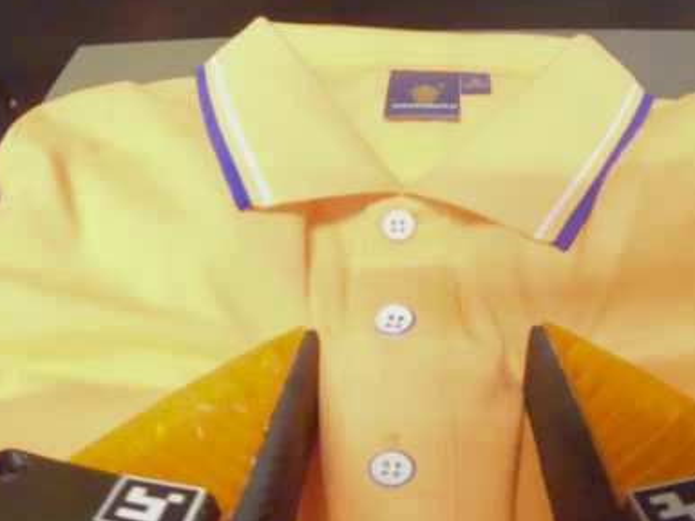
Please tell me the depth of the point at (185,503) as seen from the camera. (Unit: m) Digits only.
0.074

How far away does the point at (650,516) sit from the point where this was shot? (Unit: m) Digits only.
0.062

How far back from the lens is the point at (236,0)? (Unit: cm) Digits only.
54.1

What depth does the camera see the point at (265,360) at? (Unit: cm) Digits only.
12.8

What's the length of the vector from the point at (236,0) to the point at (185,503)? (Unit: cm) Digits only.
58.7

